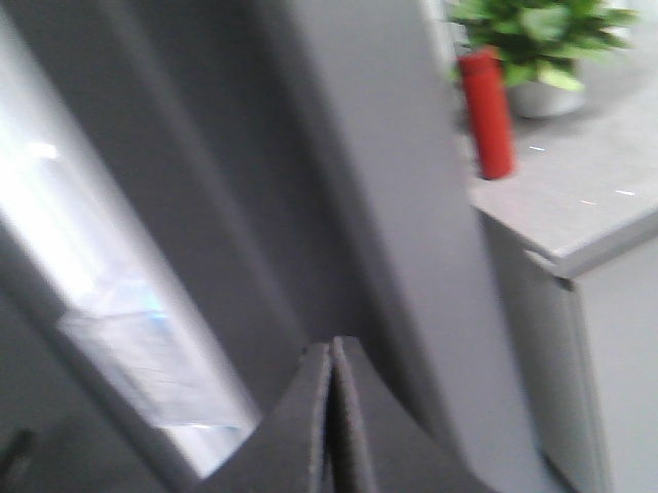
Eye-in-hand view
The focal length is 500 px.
(1) By how much does the camera's distance to pixel (466, 319) exceed its distance to pixel (285, 24)? Roughly is fine. Answer in a sentence.
Solution: How much farther pixel (466, 319) is than pixel (285, 24) from the camera: 7 cm.
(2) depth check: pixel (263, 463) vs pixel (301, 304), which is farther
Answer in a sentence.
Solution: Of pixel (263, 463) and pixel (301, 304), the one sitting further away is pixel (301, 304).
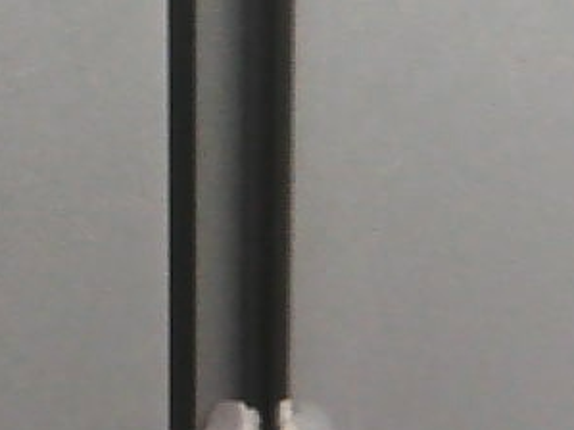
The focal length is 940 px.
(3) depth check: pixel (75, 406) vs pixel (528, 238), which is farther
Answer in a sentence.
Solution: Of pixel (75, 406) and pixel (528, 238), the one sitting further away is pixel (528, 238).
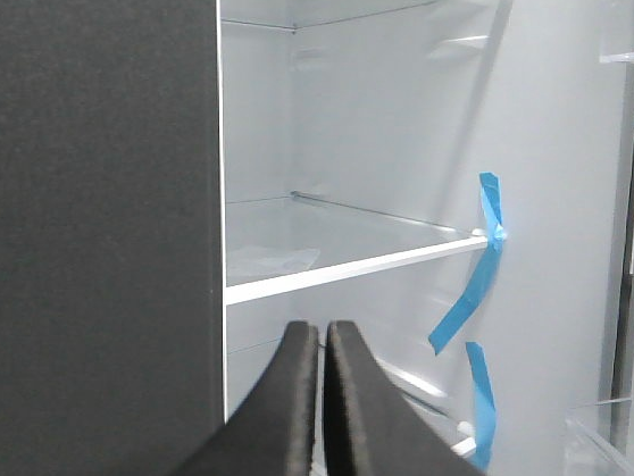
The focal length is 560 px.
(4) depth check: pixel (531, 53) vs pixel (170, 150), which is farther
Answer in a sentence.
Solution: Of pixel (531, 53) and pixel (170, 150), the one sitting further away is pixel (531, 53).
